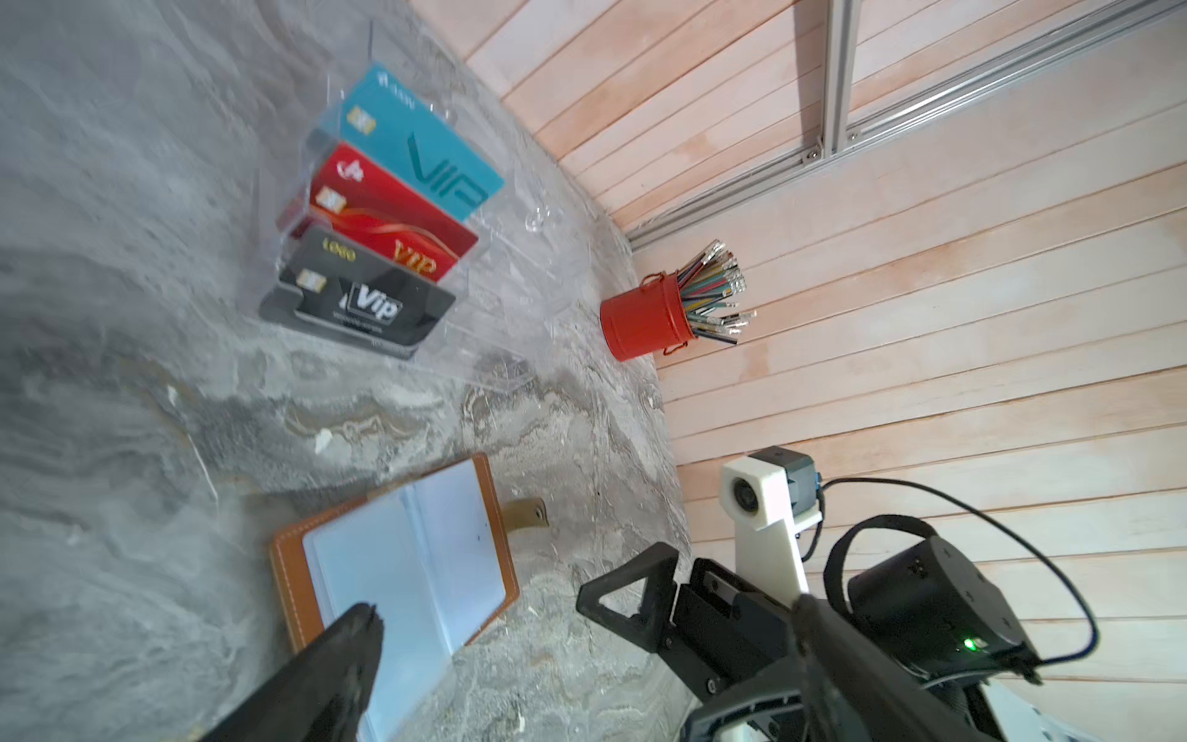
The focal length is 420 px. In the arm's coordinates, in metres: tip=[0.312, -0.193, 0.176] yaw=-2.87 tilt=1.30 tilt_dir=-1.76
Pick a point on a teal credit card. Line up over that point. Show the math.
Teal credit card: pixel (389, 125)
Spot straight below the gripper: (227, 649)
Error right in the image ≈ -0.049 m (measured in the arm's xy plane; from this camera angle, the point appears right of the landing spot)
Error up in the image ≈ 0.197 m
Image right, in the arm's axes = (cos(yaw), sin(yaw)) = (cos(-2.87), sin(-2.87)) = (-0.963, -0.268)
Image up, in the arm's axes = (-sin(yaw), cos(yaw)) = (0.268, -0.963)
Move = error right * image right + error up * image up = -0.049 * (-0.963, -0.268) + 0.197 * (0.268, -0.963) = (0.100, -0.177) m
New position = tip + move = (0.312, -0.193) + (0.100, -0.177) = (0.412, -0.370) m
Length of the move = sqrt(0.100^2 + (-0.177)^2) = 0.203 m
Lined up already (within 0.02 m)? 0.203 >= 0.02, so no
